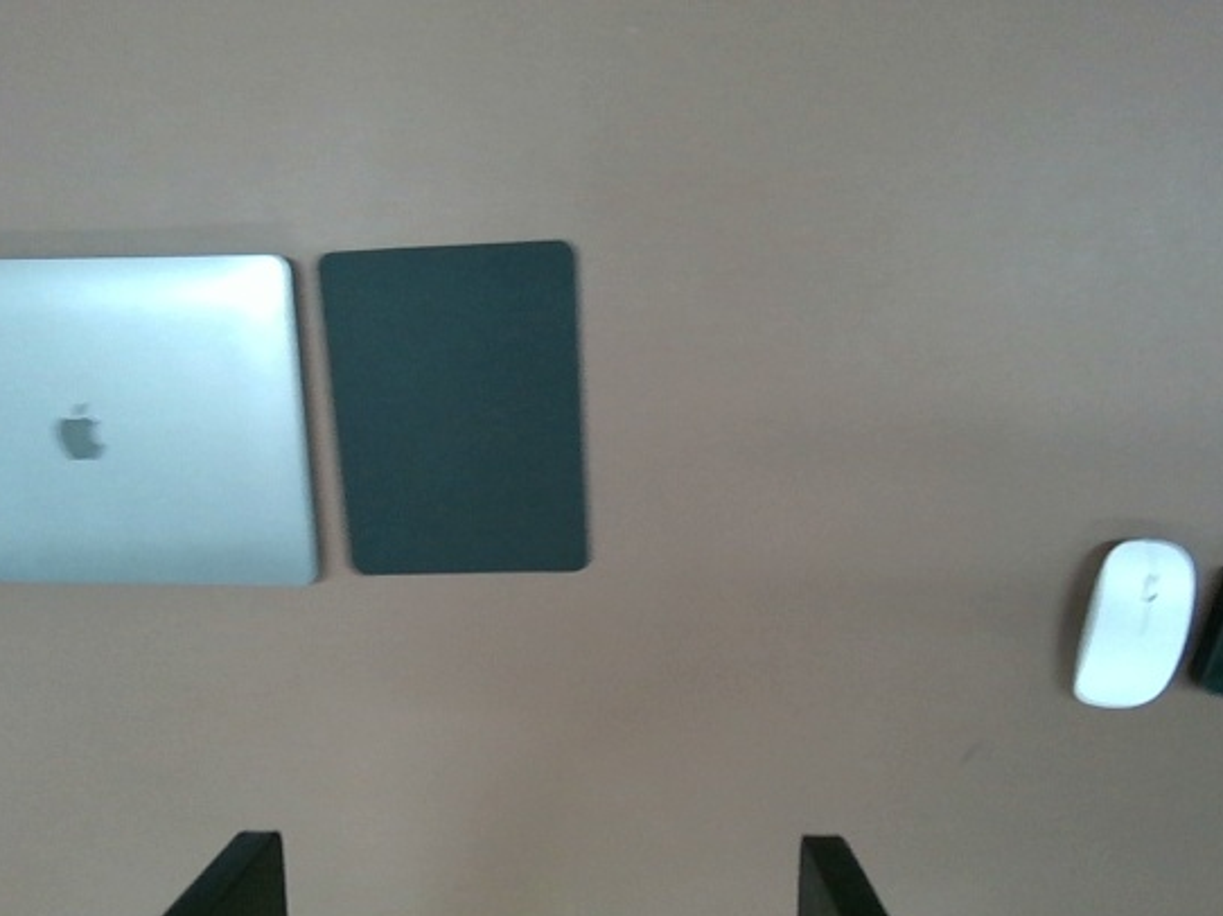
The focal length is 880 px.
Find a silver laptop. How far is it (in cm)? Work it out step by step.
Position in the image: (84, 418)
Edges: (92, 260), (92, 580)
Span in the image = 580 - 260 = 320 px
Real span ≈ 21.1 cm
Depth = focal length * real span / span in the image = 880 * 21.1 / 320 = 58.0 cm
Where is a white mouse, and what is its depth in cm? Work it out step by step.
Position in the image: (1142, 599)
Edges: (1118, 706), (1157, 539)
Span in the image = sqrt((1157 - 1118)^2 + (706 - 539)^2) = 171 px
Real span ≈ 11.2 cm
Depth = focal length * real span / span in the image = 880 * 11.2 / 171 = 57.6 cm
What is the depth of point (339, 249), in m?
0.538
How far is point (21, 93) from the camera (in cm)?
52.5
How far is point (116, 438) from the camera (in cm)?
56.7
